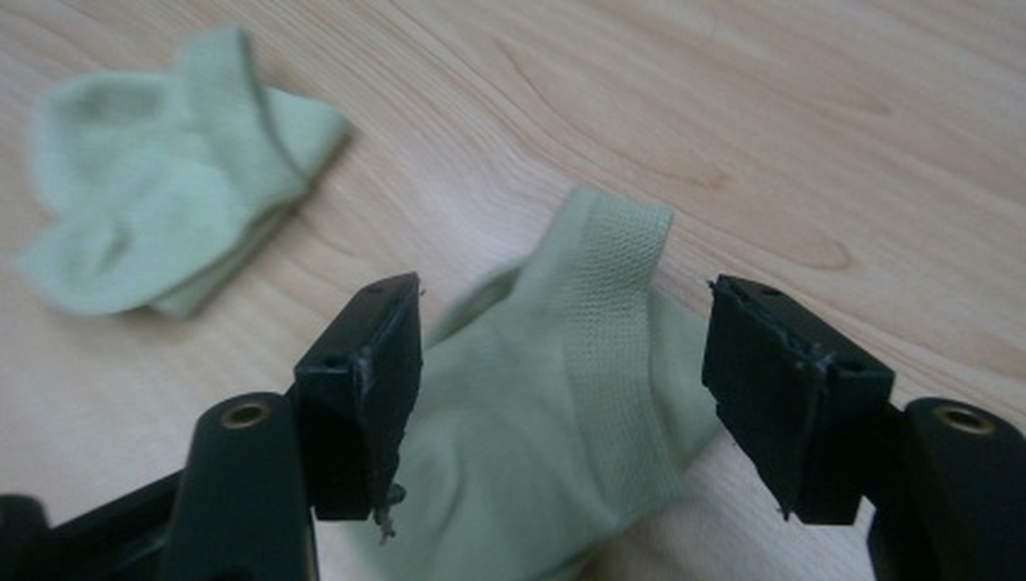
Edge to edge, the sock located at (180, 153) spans 9cm.
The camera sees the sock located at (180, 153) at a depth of 15cm.
